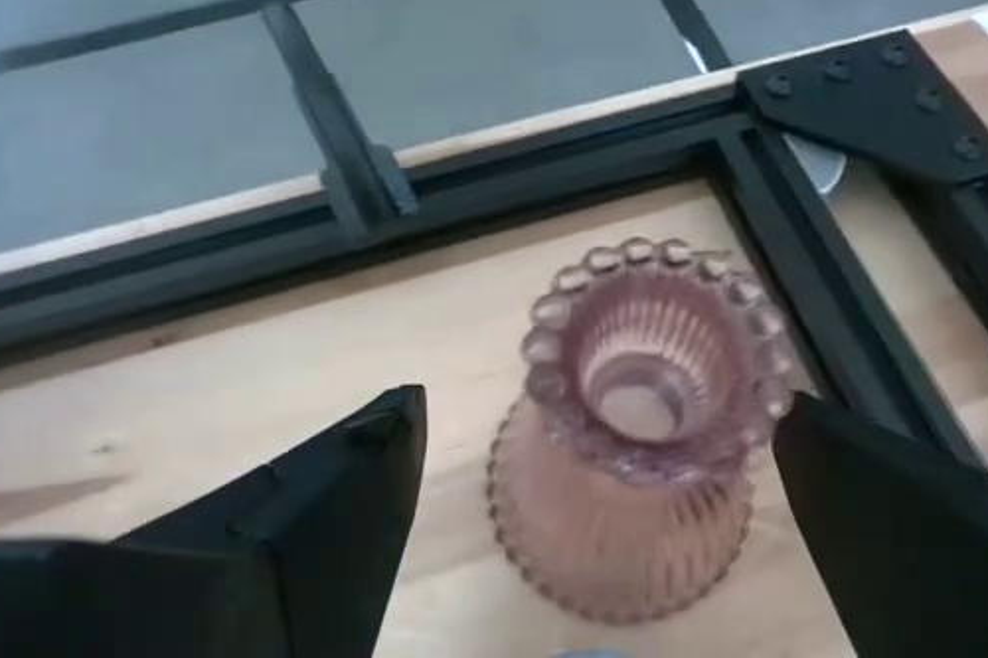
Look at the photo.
Could you tell me the side and height adjustment to line the gripper up with the ribbed dusty-pink holder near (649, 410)? In inches, please. Format: JSON Use signs: + is left and down.
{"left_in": -0.3, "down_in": 0.0}

